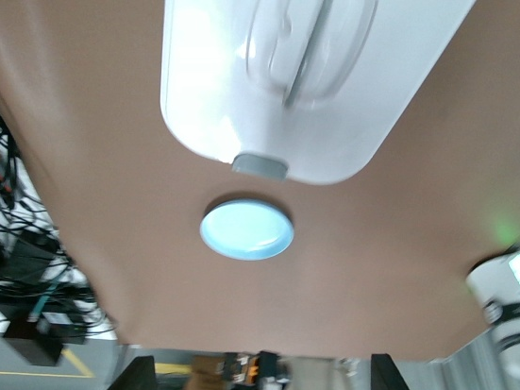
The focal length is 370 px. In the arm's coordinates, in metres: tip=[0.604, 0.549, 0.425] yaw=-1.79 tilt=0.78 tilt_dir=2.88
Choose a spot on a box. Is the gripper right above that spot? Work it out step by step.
Box: at (295, 85)
Going straight down, the gripper lands at: (285, 62)
Gap right in the image ≈ 0.010 m
Gap up in the image ≈ -0.023 m
Image right, in the arm's axes = (cos(yaw), sin(yaw)) = (cos(-1.79), sin(-1.79)) = (-0.217, -0.976)
Image up, in the arm's axes = (-sin(yaw), cos(yaw)) = (0.976, -0.217)
Move = gap right × image right + gap up × image up = 0.010 × (-0.217, -0.976) + (-0.023) × (0.976, -0.217) = (-0.025, -0.005) m
Target = tip + move = (0.604, 0.549) + (-0.025, -0.005) = (0.579, 0.544) m
Distance to move = √((-0.025)² + (-0.005)²) = 0.025 m
Lined up (within 0.02 m)? 0.025 ≥ 0.02, so no
